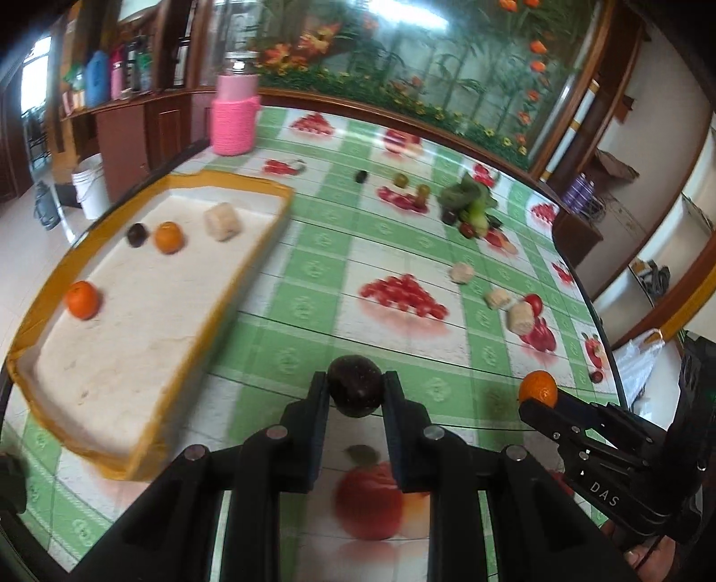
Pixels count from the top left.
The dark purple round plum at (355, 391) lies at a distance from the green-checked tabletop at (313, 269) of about 17.4 cm.
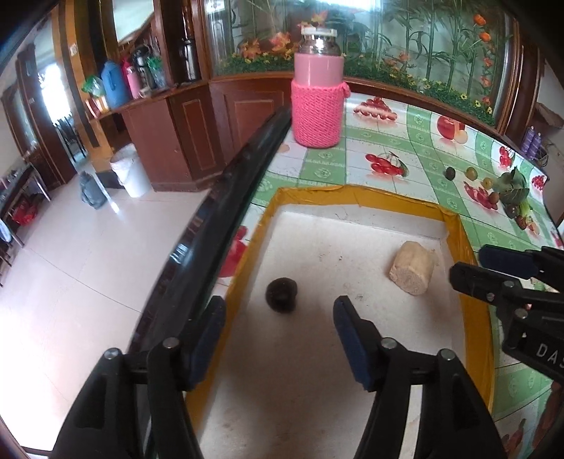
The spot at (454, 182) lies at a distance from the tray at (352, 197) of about 24.3 cm.
